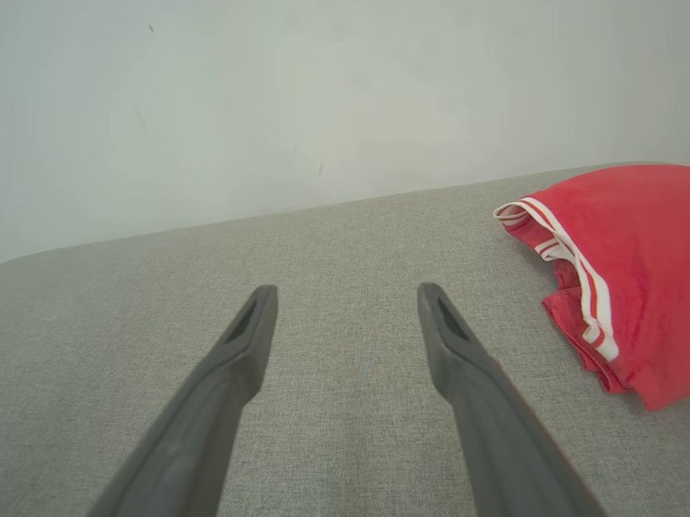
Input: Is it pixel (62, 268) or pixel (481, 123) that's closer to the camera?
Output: pixel (62, 268)
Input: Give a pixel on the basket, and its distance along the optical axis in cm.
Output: not found
